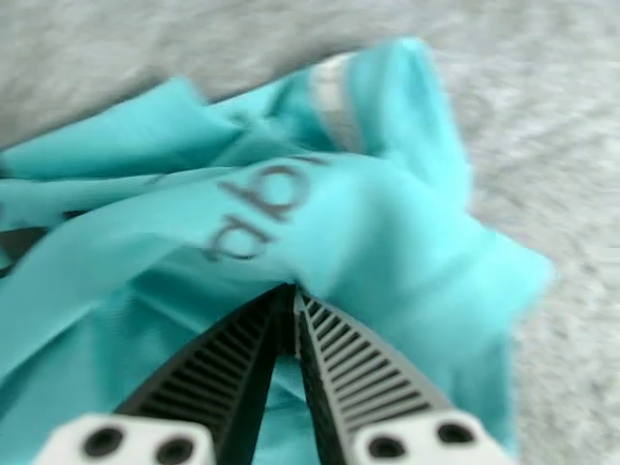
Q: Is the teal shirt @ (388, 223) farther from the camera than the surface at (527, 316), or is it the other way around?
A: The surface at (527, 316)
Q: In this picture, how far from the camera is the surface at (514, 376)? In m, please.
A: 0.162m
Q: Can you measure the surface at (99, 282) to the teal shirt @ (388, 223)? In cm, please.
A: 7.6cm
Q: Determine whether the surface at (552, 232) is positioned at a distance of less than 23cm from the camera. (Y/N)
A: Y
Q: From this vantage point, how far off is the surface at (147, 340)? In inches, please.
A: 5.4in
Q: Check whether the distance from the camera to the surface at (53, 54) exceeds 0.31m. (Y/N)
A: N
